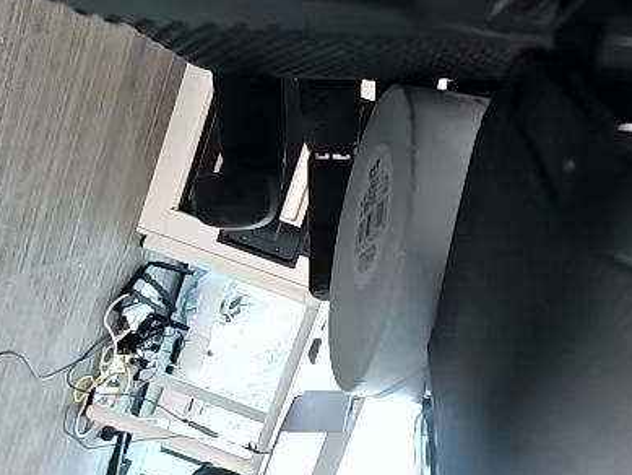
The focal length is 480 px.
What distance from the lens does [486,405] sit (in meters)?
0.056

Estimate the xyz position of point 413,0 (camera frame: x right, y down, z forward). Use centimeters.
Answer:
(1.0, -2.4, 4.8)

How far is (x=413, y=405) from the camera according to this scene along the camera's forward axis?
3.23 inches

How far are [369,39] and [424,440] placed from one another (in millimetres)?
65

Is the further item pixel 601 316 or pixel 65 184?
pixel 65 184

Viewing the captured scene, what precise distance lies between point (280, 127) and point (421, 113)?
7.2 centimetres

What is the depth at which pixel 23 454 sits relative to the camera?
5.215 feet

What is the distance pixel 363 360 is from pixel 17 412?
5.566ft

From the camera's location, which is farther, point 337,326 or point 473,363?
point 337,326

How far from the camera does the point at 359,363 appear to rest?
85 mm

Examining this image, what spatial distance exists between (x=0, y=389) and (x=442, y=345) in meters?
1.598

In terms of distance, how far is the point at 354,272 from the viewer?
99 mm

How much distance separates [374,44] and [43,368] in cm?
172.1

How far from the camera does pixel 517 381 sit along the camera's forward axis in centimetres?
5.2

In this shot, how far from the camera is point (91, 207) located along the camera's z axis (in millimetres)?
1481

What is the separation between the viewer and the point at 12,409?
146.4 centimetres

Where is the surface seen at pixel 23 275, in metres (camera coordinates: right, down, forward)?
(-0.718, 0.092, 1.313)

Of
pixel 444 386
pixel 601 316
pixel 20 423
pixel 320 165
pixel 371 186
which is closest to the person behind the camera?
pixel 601 316

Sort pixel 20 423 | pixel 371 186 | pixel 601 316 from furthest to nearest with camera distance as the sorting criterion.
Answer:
1. pixel 20 423
2. pixel 371 186
3. pixel 601 316

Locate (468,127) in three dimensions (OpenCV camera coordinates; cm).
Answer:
(2.6, -1.8, 7.8)

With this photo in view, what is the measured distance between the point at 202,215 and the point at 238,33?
7.3cm

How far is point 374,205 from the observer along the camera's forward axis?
0.093 metres

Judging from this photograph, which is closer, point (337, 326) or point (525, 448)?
point (525, 448)
